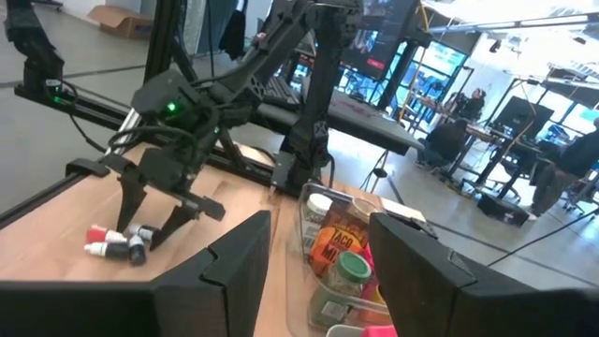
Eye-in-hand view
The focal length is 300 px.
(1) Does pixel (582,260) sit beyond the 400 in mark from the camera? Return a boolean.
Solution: false
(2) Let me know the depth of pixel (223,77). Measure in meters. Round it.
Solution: 0.47 m
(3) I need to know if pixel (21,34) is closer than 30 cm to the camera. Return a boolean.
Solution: false
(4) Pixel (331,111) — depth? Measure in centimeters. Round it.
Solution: 103 cm
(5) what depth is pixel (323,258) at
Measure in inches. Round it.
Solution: 19 in
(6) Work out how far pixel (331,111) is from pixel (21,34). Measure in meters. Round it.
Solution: 0.79 m
